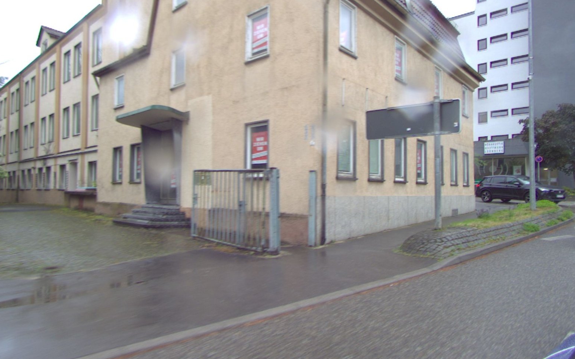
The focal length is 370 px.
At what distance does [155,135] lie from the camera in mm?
13780

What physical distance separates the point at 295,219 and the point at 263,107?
3068 mm

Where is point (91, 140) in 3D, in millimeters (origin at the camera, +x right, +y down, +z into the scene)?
(-11367, -2201, 20518)

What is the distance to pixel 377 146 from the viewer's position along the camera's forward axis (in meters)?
11.1

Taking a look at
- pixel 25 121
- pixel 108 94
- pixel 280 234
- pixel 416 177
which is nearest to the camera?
pixel 280 234

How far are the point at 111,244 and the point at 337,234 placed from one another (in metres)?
5.48

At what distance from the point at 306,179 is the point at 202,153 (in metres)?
4.20

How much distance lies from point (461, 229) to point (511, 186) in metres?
17.0

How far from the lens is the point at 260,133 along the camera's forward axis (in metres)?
10.1

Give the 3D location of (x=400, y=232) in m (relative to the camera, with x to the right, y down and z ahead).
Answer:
(3.16, 1.44, 10.61)

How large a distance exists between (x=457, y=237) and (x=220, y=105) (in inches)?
283

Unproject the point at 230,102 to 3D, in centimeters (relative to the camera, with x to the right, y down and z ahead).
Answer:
(-170, -219, 1074)

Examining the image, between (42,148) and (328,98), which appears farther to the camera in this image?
(42,148)

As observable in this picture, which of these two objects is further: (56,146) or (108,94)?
(56,146)

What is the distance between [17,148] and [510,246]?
1422 inches

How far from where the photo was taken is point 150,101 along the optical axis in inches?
544

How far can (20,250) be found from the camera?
784 centimetres

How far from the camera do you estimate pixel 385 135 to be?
960 centimetres

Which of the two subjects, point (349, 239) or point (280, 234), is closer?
point (280, 234)

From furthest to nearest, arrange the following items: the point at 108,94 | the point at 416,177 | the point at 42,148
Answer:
the point at 42,148, the point at 108,94, the point at 416,177

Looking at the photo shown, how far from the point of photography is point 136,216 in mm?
12203

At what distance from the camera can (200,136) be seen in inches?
458

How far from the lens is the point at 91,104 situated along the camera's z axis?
67.7 feet
